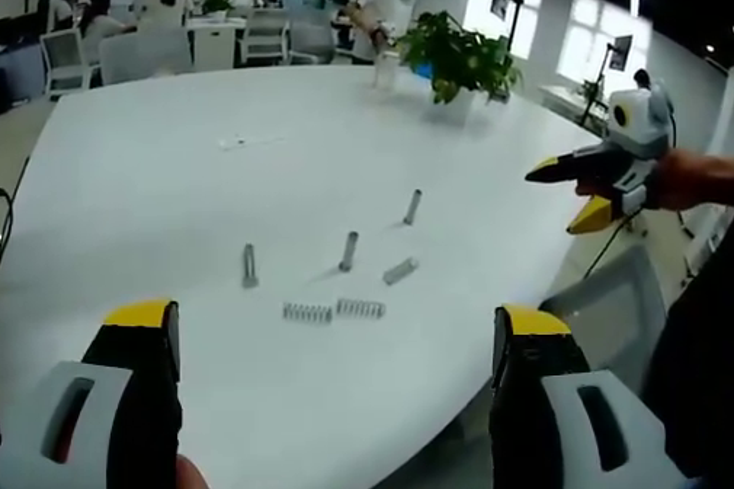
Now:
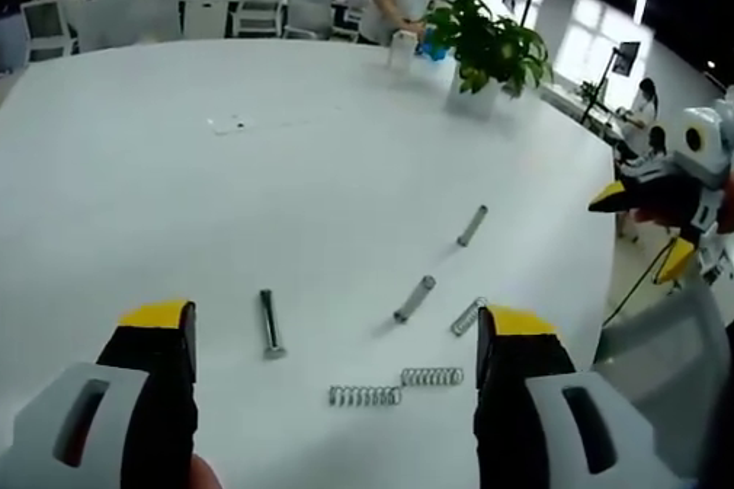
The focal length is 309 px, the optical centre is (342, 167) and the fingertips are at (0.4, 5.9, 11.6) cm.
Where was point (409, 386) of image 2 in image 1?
[343, 311]
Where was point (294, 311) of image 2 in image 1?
[273, 271]
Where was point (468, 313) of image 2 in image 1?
[399, 268]
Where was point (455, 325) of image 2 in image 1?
[387, 275]
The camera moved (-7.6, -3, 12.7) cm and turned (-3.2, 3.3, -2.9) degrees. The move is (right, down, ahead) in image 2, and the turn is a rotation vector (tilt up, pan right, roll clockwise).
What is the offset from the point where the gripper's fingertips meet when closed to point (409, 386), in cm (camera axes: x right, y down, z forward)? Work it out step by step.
Same point in image 1: (343, 311)
Lens distortion: too large to triangulate
Depth by eye ≈ 19.4 cm
Right of the camera ≈ 5.2 cm
Down from the camera ≈ 17.1 cm
From the fingertips = (right, down, depth) - fingertips = (5.2, 17.1, 19.4) - (0.4, 5.9, 11.6) = (4.8, 11.2, 7.8) cm
Between the fingers? no
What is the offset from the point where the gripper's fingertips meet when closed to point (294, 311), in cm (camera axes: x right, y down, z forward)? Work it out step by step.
Same point in image 1: (273, 271)
Lens distortion: too large to triangulate
Depth by eye ≈ 23.4 cm
Right of the camera ≈ -4.0 cm
Down from the camera ≈ 11.9 cm
From the fingertips = (right, down, depth) - fingertips = (-4.0, 11.9, 23.4) - (0.4, 5.9, 11.6) = (-4.4, 6.0, 11.8) cm
Between the fingers? no
